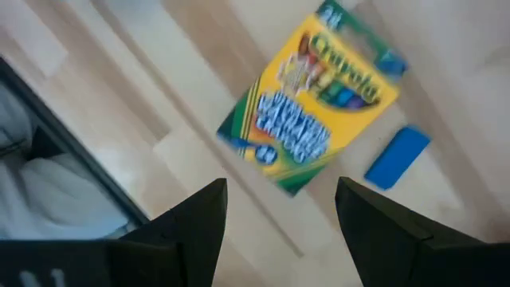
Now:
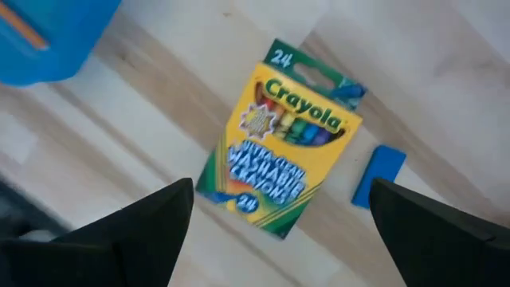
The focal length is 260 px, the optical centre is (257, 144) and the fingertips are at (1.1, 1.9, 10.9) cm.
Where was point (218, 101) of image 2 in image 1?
[256, 50]
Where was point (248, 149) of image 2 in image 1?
[279, 101]
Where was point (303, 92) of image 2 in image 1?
[346, 55]
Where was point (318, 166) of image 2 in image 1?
[343, 132]
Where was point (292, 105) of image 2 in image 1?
[334, 66]
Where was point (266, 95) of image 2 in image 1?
[310, 49]
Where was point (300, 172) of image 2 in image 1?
[324, 135]
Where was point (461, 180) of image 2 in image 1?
[477, 177]
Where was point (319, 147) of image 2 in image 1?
[349, 113]
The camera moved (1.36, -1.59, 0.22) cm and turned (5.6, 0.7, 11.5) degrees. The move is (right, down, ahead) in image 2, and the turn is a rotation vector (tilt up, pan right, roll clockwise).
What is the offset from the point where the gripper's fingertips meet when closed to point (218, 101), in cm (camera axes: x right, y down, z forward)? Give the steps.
In image 1: (256, 50)
Lens distortion: small
Corrected for the turn = (256, 50) rotated by (-5.6, -0.7, -11.5) degrees = (237, 80)
Disparity in y = 80 − 101 = -21 px
Pixels from centre = 80 − 144 = -64 px
Depth = (focal length × move down − pixels from centre × move ahead) ÷ disparity = (260 × (-1.59) − (-64) × 0.22) ÷ (-21) = (-413.4 − (-14.08)) ÷ (-21) = -399.32 ÷ (-21) = 19.0 cm
Right of the camera = (x − centre x) × depth ÷ focal length = (218 − 257) × 19.0 ÷ 260 = -2.9 cm
Down from the camera = (y − centre y) × depth ÷ focal length = (101 − 144) × 19.0 ÷ 260 = -3.1 cm
Offset = (right, down, depth) − fingertips = (-2.9, -3.1, 19.0) − (1.1, 1.9, 10.9) = (-4.0, -5.0, 8.1) cm
Is that point where the fingertips would close? no
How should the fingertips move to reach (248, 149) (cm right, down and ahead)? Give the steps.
In image 1: (279, 101)
Lens distortion: small
Corrected for the turn = (279, 101) rotated by (-5.6, -0.7, -11.5) degrees = (269, 123)
Disparity in y = 123 − 149 = -26 px
Pixels from centre = 123 − 144 = -21 px
Depth = (focal length × move down − pixels from centre × move ahead) ÷ disparity = (260 × (-1.59) − (-21) × 0.22) ÷ (-26) = (-413.4 − (-4.62)) ÷ (-26) = -408.78 ÷ (-26) = 15.7 cm
Right of the camera = (x − centre x) × depth ÷ focal length = (248 − 257) × 15.7 ÷ 260 = -0.5 cm
Down from the camera = (y − centre y) × depth ÷ focal length = (149 − 144) × 15.7 ÷ 260 = 0.3 cm
Offset = (right, down, depth) − fingertips = (-0.5, 0.3, 15.7) − (1.1, 1.9, 10.9) = (-1.6, -1.6, 4.8) cm
Is that point where the fingertips would close? no
